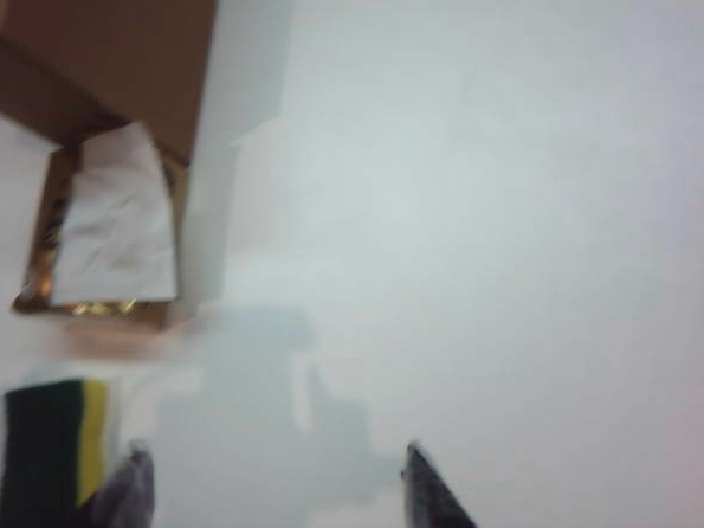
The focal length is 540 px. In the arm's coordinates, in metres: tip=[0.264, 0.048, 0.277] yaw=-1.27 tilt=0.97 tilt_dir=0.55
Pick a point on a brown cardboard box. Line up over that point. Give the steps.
Brown cardboard box: pixel (84, 47)
Spot straight below the gripper: (462, 460)
Error right in the image ~ -0.208 m
Error up in the image ~ 0.241 m
Image right, in the arm's axes = (cos(yaw), sin(yaw)) = (cos(-1.27), sin(-1.27)) = (0.296, -0.955)
Image up, in the arm's axes = (-sin(yaw), cos(yaw)) = (0.955, 0.296)
Move = error right * image right + error up * image up = -0.208 * (0.296, -0.955) + 0.241 * (0.955, 0.296) = (0.169, 0.270) m
Goal = tip + move = (0.264, 0.048) + (0.169, 0.270) = (0.433, 0.318) m
Distance to move = sqrt(0.169**2 + 0.270**2) = 0.319 m
Lined up to begin with (within 0.02 m)? 0.319 >= 0.02, so no
